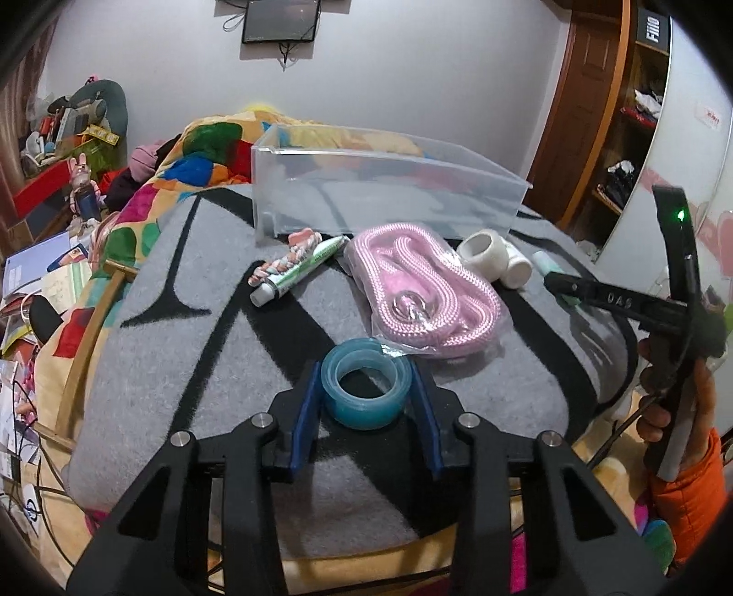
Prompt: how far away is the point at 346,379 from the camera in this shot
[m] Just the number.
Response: 0.130

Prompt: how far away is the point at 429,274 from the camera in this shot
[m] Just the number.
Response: 0.166

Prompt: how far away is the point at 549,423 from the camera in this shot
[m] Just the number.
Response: 0.119

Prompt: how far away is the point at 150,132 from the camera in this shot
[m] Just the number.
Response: 1.089

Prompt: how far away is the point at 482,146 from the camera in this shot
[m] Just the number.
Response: 1.874

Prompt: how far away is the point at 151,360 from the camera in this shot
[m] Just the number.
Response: 0.116

